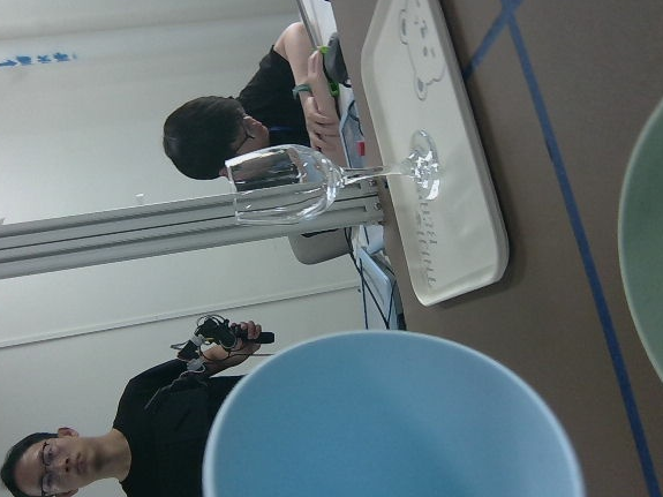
Seen from the camera, point [562, 233] lies at a depth of 34.1 cm.
The distance from the camera to point [521, 1] is 33.7 cm.
Weighing point [379, 96] against point [549, 227] for camera distance, the nearer is point [549, 227].
From the lens, point [600, 175] is about 29.7 cm away.
Checking point [262, 112] against point [419, 148], the one with less depth is point [419, 148].
